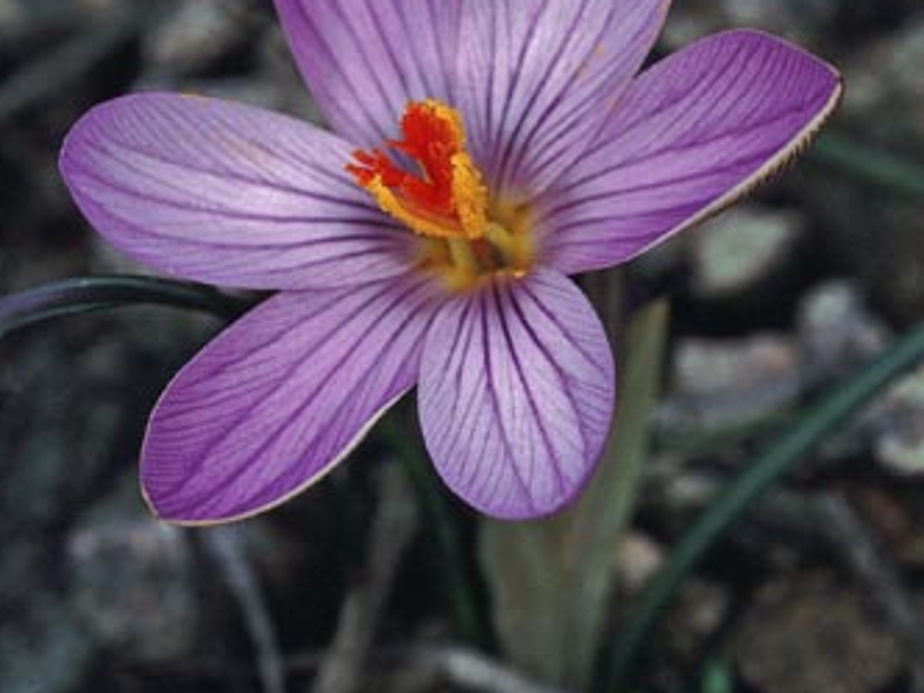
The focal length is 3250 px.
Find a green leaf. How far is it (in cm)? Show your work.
Position in the image: (577, 535)
Endpoints: (524, 669), (666, 307)
Span in pixels = √((666 − 524)² + (669 − 307)²) = 389 px
True span ≈ 2.4 cm
Distance = focal length × true span ÷ span in pixels = 3250 × 2.4 ÷ 389 = 20.1 cm
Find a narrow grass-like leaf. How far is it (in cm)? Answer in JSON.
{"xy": [73, 307], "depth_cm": 18.0}
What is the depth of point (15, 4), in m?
0.281
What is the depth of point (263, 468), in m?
0.173
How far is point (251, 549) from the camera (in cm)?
22.2
